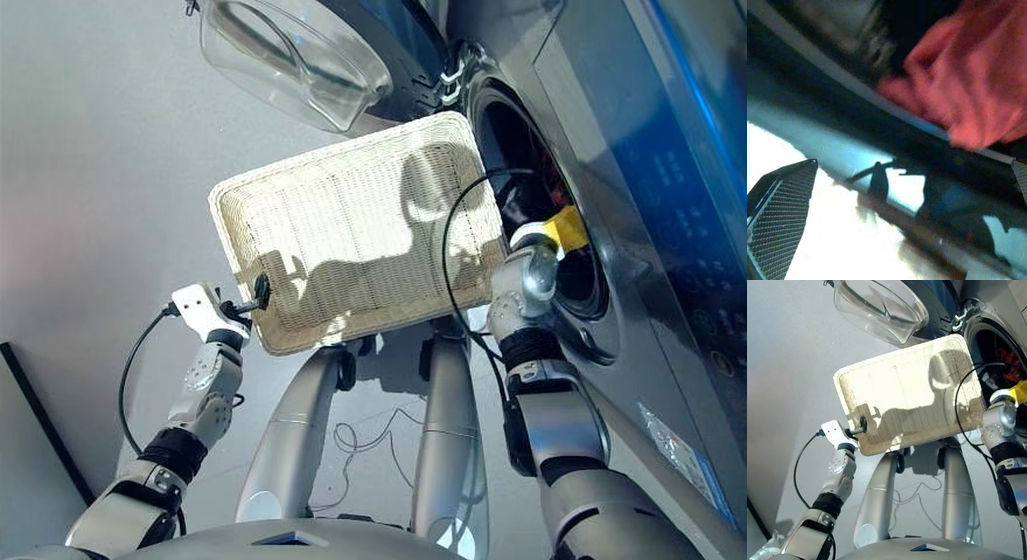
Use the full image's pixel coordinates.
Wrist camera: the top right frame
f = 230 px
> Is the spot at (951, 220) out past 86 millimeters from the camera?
yes
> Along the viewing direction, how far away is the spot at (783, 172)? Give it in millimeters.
81 millimeters
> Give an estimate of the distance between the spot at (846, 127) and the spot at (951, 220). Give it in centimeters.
12.4 centimeters
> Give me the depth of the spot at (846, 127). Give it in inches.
8.3 inches
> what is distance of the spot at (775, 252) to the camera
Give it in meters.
0.071 meters
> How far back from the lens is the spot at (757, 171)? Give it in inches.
8.4 inches
